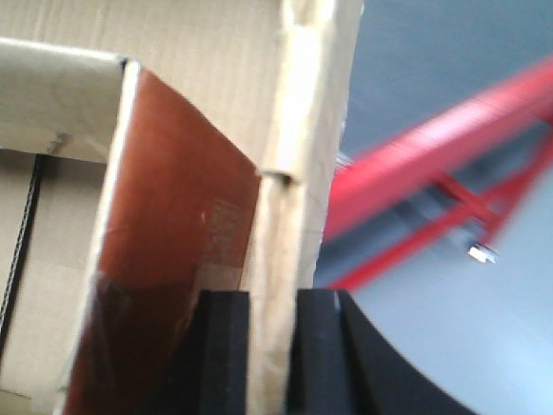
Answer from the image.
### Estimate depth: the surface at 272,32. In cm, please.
25.8 centimeters, roughly.

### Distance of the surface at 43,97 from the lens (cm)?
The depth is 14.7 centimeters.

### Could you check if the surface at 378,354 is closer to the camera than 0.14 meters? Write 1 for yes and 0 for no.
1

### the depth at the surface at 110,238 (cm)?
Looks like 10.2 centimeters.

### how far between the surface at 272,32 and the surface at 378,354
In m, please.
roughly 0.215 meters

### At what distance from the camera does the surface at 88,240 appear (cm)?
Maybe 27.0 centimeters.

